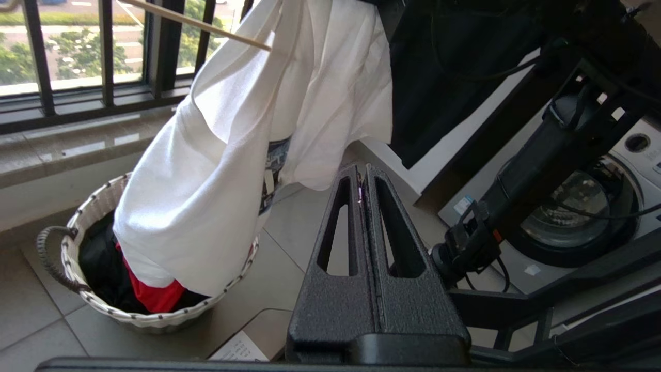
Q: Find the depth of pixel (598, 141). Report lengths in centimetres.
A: Around 42 centimetres.
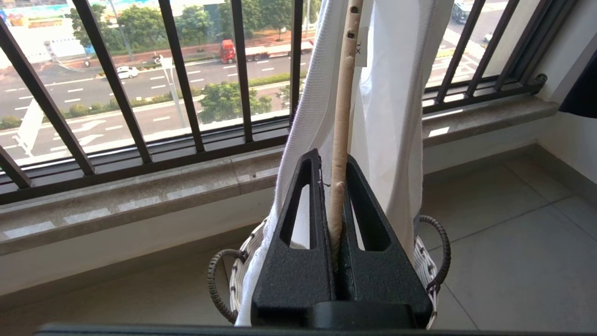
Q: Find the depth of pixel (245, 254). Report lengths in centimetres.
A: Around 60 centimetres.
